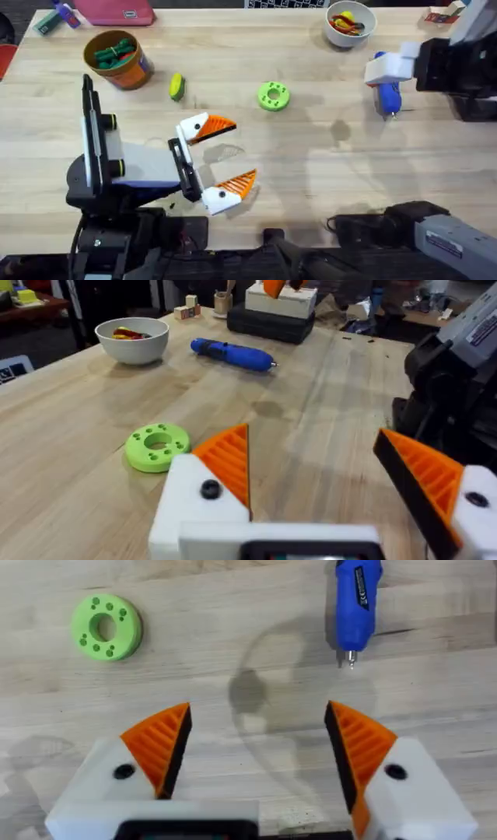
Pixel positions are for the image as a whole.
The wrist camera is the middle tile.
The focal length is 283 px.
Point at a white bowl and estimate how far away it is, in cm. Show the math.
Location: (137, 351)
Edge pixels: (99, 341), (166, 341)
Size in pixels = 166 - 99 = 67 px
Actual size ~ 13.1 cm
Distance = focal length * actual size / size in pixels = 283 * 13.1 / 67 = 55.3 cm
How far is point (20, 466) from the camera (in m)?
0.37
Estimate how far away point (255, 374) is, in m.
0.63
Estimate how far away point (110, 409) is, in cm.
48.7
